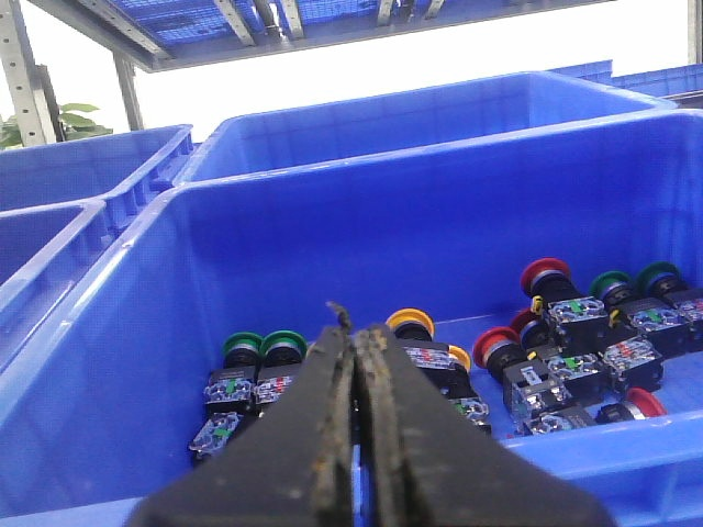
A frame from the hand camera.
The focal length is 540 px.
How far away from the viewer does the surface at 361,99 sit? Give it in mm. Approximately 721 mm.
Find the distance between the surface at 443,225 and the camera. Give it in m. It's about 0.441 m away.
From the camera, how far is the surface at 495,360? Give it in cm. It's about 38.5 cm away.
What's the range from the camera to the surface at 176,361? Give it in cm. The depth is 35.7 cm.
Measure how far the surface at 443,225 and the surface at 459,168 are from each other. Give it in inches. Close to 1.9 in.
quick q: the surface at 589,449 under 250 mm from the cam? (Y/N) Y.
